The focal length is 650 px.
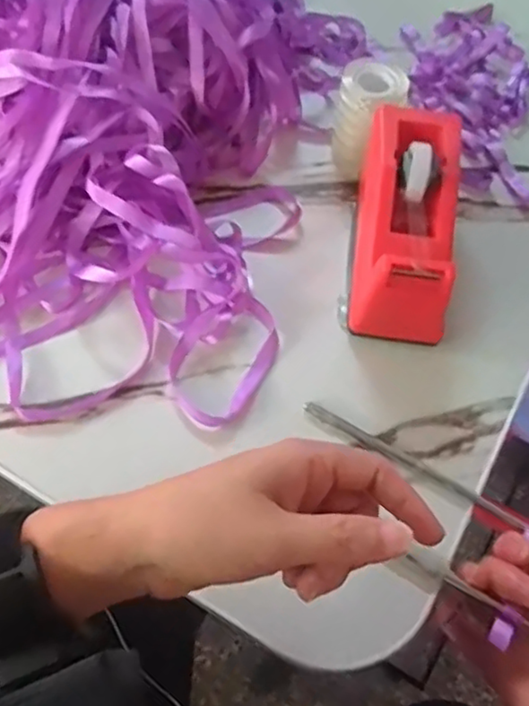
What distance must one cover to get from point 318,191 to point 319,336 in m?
0.126

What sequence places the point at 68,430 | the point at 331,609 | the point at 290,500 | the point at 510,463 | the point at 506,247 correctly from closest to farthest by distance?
1. the point at 290,500
2. the point at 331,609
3. the point at 68,430
4. the point at 506,247
5. the point at 510,463

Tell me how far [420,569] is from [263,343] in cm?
16.6

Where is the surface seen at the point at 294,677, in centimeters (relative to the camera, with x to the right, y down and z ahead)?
(4.5, 48.4, 95.9)

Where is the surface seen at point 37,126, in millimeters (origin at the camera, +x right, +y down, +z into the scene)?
(-151, -150, 433)

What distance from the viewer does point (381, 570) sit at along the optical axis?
356mm

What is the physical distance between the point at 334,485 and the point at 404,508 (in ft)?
0.103

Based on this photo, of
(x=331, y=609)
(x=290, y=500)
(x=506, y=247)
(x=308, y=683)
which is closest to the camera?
(x=290, y=500)

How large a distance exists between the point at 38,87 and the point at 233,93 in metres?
0.140

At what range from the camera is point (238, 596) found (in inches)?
13.42

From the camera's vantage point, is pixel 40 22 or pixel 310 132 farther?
pixel 310 132

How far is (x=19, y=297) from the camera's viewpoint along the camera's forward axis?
42.2cm

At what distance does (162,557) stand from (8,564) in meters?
0.059

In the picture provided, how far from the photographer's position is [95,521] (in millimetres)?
255

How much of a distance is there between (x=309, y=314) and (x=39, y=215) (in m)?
0.189

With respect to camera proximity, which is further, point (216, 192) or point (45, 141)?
point (216, 192)

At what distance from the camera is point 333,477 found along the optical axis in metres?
0.277

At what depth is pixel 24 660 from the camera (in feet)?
0.840

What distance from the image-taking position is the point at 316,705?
944mm

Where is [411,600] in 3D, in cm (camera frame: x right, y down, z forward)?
(7.9, 13.3, 34.7)

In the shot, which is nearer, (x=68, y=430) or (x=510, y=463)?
(x=68, y=430)

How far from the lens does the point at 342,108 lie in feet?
1.606

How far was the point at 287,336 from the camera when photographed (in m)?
0.434
